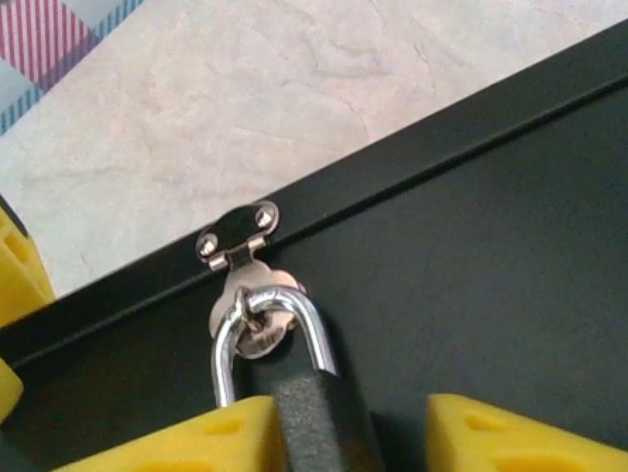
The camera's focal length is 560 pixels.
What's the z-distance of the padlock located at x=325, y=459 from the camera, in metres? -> 0.089
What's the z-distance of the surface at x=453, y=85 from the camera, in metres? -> 0.357
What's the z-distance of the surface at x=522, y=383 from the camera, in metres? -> 0.102
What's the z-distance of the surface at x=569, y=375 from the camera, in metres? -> 0.100
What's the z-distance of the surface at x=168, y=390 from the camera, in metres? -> 0.131
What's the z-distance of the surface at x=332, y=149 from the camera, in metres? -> 0.377
